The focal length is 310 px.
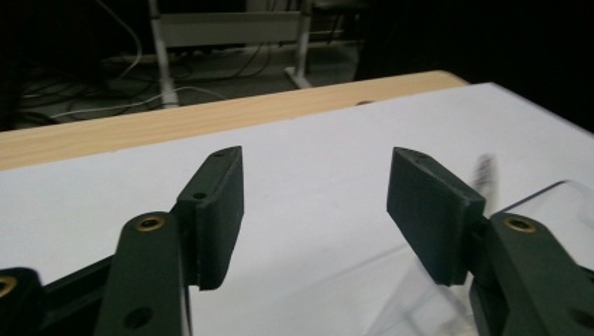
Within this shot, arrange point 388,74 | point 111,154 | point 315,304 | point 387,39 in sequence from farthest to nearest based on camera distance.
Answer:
point 388,74 → point 387,39 → point 111,154 → point 315,304

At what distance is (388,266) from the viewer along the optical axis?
0.236 meters

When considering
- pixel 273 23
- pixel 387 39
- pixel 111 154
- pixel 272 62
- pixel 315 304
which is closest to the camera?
pixel 315 304

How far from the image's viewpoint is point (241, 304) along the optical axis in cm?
20.3

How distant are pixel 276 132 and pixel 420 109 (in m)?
0.216

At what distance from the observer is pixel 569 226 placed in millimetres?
292

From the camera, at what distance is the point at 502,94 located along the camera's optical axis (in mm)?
499

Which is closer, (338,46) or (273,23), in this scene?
(273,23)

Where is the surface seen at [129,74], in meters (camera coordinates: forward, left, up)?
(1.763, 0.977, 0.546)

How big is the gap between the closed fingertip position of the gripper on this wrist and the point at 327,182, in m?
0.186

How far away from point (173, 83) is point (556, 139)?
1742 millimetres

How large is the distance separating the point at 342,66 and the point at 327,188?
1952 mm

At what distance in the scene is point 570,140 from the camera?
0.416 m

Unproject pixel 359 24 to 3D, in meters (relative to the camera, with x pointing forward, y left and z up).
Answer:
(2.279, -0.469, 1.083)

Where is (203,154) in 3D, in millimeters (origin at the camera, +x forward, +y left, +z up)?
(310, 95, 14)

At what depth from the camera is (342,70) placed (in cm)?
203.3

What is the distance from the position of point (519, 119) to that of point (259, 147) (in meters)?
0.387

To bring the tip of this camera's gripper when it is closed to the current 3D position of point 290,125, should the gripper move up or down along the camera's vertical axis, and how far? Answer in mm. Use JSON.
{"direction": "up", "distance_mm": 53}

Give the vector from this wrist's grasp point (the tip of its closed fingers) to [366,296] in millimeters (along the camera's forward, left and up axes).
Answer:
(105, -40, -89)

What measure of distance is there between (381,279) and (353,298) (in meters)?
0.028

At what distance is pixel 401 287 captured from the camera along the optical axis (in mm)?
224

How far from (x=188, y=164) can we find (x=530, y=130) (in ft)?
1.483

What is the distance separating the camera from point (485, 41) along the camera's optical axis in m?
1.017

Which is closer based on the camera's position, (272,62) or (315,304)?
(315,304)

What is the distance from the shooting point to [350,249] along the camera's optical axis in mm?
243

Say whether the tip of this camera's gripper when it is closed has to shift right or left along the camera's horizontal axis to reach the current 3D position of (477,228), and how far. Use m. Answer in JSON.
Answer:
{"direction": "right", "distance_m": 0.036}
